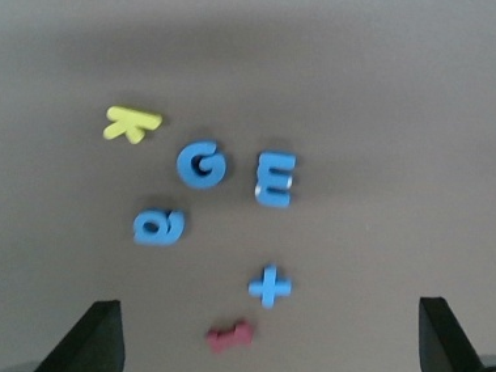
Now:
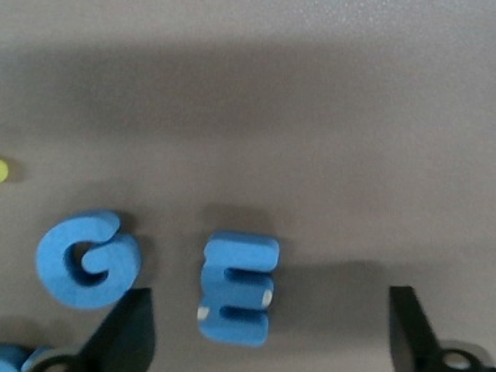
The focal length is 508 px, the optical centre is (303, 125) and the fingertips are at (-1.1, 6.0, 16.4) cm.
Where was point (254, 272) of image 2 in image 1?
[283, 170]
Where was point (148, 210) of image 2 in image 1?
[231, 139]
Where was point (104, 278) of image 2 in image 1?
[209, 173]
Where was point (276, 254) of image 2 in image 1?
[294, 162]
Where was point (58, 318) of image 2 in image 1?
[184, 195]
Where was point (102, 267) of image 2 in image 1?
[209, 167]
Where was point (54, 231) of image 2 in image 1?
[185, 149]
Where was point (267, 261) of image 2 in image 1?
[289, 165]
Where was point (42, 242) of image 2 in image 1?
[180, 155]
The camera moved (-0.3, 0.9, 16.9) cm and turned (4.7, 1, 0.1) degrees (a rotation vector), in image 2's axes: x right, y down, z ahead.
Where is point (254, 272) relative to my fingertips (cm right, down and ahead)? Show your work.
In image 1: (283, 170)
Lens distortion: small
Corrected for the turn = (283, 170) rotated by (-4.7, -1, -0.1) degrees = (274, 213)
Parallax in y = 213 - 272 = -59 px
Pixels from centre = 213 - 125 = 88 px
Depth = (focal length * move down - pixels from centre * move ahead) / parallax = (508 * 0.9 - 88 * 16.9) / (-59) = (457.2 - 1487.2) / (-59) = -1030 / (-59) = 17.5 cm
Right of the camera = (x - centre x) * depth / focal length = (254 - 303) * 17.5 / 508 = -1.7 cm
Down from the camera = (y - centre y) * depth / focal length = (272 - 125) * 17.5 / 508 = 5.1 cm
Offset = (right, down, depth) - fingertips = (-1.7, 5.1, 17.5) - (-1.1, 6.0, 16.4) = (-0.6, -0.9, 1.1) cm
Between the fingers? maybe
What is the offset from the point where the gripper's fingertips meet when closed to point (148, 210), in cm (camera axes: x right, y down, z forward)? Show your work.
In image 1: (231, 139)
Lens distortion: small
Corrected for the turn = (231, 139) rotated by (-4.7, -1, -0.1) degrees = (222, 181)
Parallax in x = 222 - 148 = 74 px
Pixels from centre = 222 - 303 = -81 px
Depth = (focal length * move right - pixels from centre * move ahead) / parallax = (508 * (-0.3) - (-81) * 16.9) / 74 = (-152.4 - (-1368.9)) / 74 = 1216.5 / 74 = 16.4 cm
Right of the camera = (x - centre x) * depth / focal length = (148 - 303) * 16.4 / 508 = -5.0 cm
Down from the camera = (y - centre y) * depth / focal length = (210 - 125) * 16.4 / 508 = 2.7 cm
Offset = (right, down, depth) - fingertips = (-5.0, 2.7, 16.4) - (-1.1, 6.0, 16.4) = (-3.9, -3.3, 0.0) cm
Between the fingers? no
